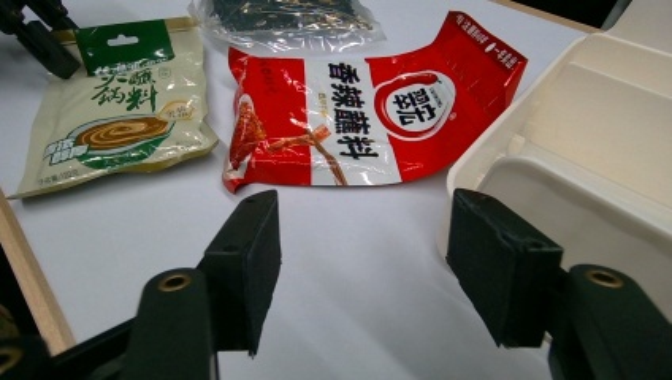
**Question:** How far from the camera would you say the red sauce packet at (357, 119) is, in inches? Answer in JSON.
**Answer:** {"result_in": 10.3}

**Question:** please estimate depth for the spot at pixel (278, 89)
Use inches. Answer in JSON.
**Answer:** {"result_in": 10.3}

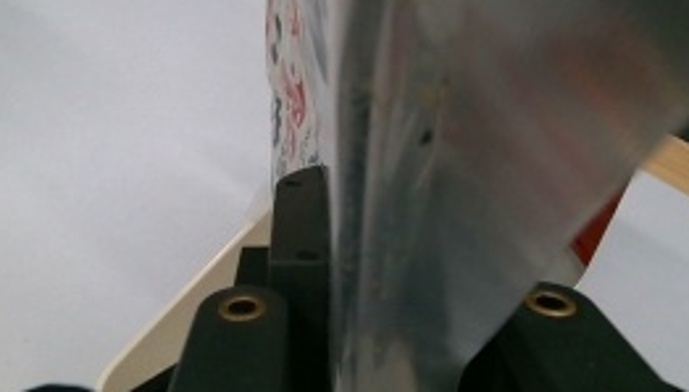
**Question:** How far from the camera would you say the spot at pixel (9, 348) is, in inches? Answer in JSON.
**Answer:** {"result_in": 11.4}

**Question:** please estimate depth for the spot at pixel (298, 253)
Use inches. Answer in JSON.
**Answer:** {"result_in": 3.2}

